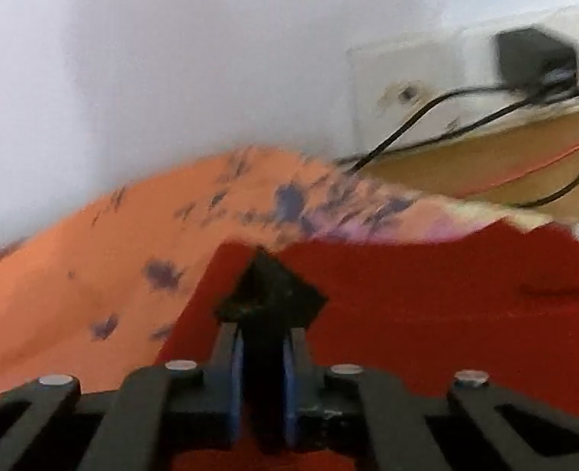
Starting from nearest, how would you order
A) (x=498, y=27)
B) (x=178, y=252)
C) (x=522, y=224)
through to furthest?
(x=522, y=224) < (x=178, y=252) < (x=498, y=27)

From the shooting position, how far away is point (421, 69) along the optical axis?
415mm

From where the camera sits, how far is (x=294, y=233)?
0.359 metres

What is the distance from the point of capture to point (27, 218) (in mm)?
411

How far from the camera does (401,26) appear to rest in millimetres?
400

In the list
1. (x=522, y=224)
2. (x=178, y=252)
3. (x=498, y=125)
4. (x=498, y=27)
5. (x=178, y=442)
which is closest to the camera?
(x=178, y=442)

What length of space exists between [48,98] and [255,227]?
17.3 centimetres

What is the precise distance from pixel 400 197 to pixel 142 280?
0.570 feet

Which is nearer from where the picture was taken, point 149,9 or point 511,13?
point 149,9

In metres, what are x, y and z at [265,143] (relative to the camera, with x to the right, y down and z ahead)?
(-0.018, -0.069, 0.427)

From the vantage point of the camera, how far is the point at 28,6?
0.330m

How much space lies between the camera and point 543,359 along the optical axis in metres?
0.256

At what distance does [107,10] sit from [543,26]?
0.336 m

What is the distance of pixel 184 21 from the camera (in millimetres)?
365

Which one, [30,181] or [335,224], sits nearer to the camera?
[335,224]

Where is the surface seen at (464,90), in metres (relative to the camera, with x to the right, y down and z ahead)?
(0.141, -0.114, 0.432)

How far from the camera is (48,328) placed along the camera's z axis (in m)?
0.338

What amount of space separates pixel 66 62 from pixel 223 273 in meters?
0.187

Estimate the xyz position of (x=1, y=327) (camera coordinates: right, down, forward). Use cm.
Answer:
(-18.9, 6.2, 34.0)

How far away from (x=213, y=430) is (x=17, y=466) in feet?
0.117

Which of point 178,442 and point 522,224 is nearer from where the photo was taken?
point 178,442

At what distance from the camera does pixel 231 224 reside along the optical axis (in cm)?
37.0

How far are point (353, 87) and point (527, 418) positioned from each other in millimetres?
362
